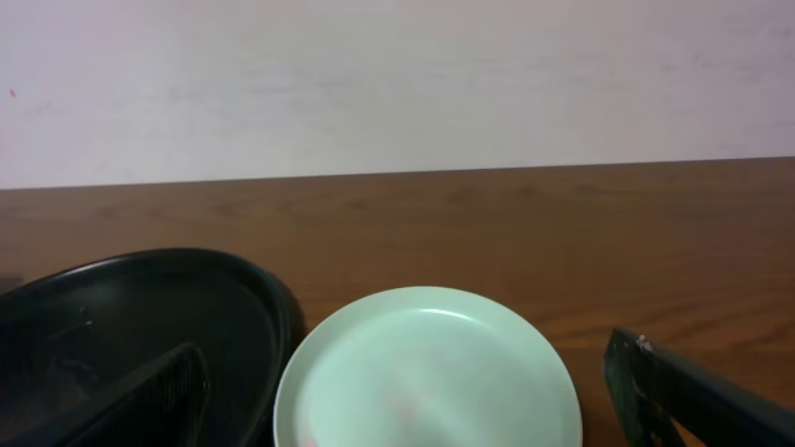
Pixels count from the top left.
[request] What is the forward (approach-axis) distance from the jaw tips to the plate at (426, 370) in centimetres? Leave out the unit.
[reply] 14.7
[request] Relative to the gripper's current aim, how far over and up or down is the plate at (426, 370) in centimetres?
[reply] right: 2.3 and down: 14.6
